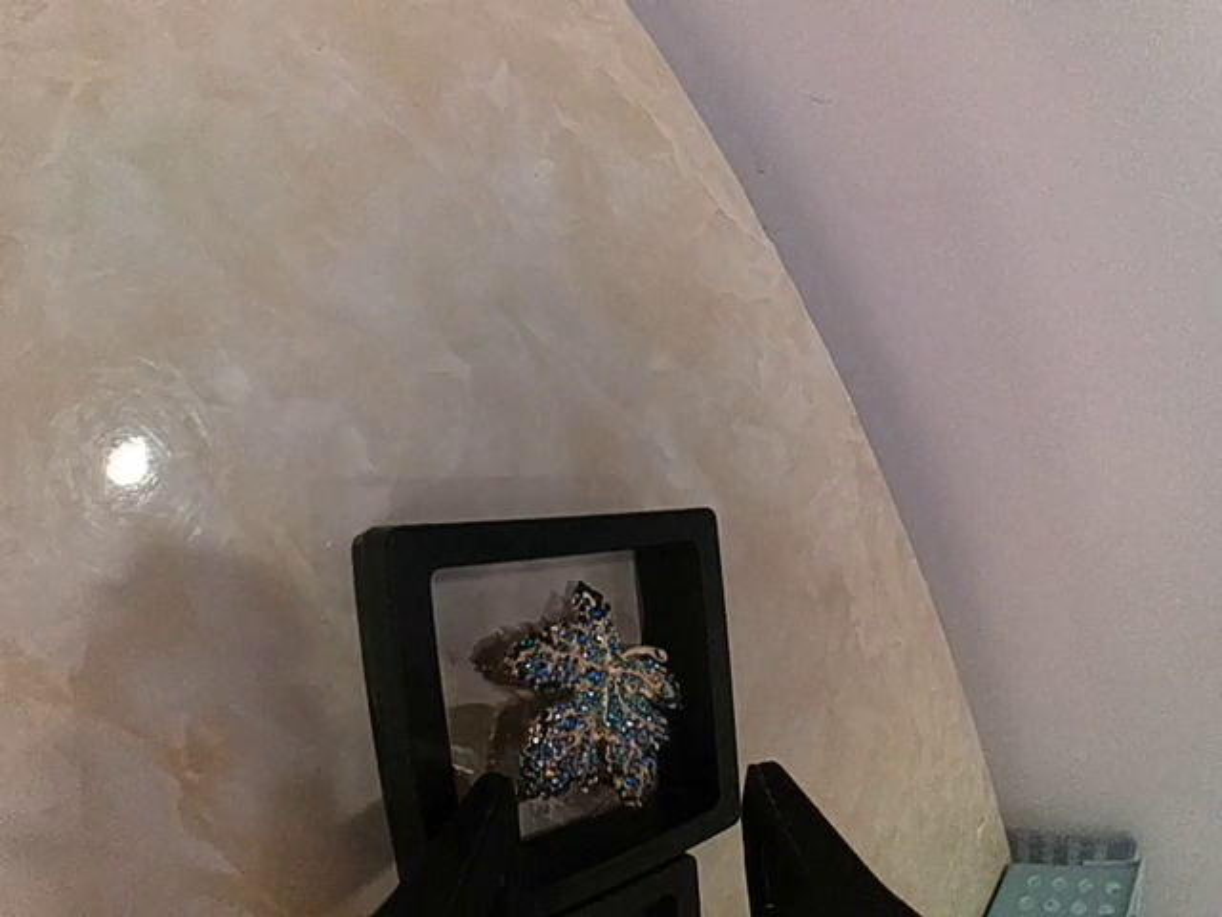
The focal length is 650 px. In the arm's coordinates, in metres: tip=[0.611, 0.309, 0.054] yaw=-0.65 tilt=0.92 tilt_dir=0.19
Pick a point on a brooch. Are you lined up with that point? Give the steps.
Brooch: at (600, 730)
Going straight down, the gripper lands at: (564, 775)
Gap right in the image ≈ 0.008 m
Gap up in the image ≈ 0.007 m
Image right, in the arm's axes = (cos(yaw), sin(yaw)) = (cos(-0.65), sin(-0.65)) = (0.796, -0.605)
Image up, in the arm's axes = (-sin(yaw), cos(yaw)) = (0.605, 0.796)
Move = gap right · image right + gap up · image up = 0.008 · (0.796, -0.605) + 0.007 · (0.605, 0.796) = (0.011, 0.001) m
New position = tip + move = (0.611, 0.309) + (0.011, 0.001) = (0.622, 0.310) m
Distance to move = √(0.011² + 0.001²) = 0.011 m
Lined up (within 0.02 m)? 0.011 < 0.02, so yes
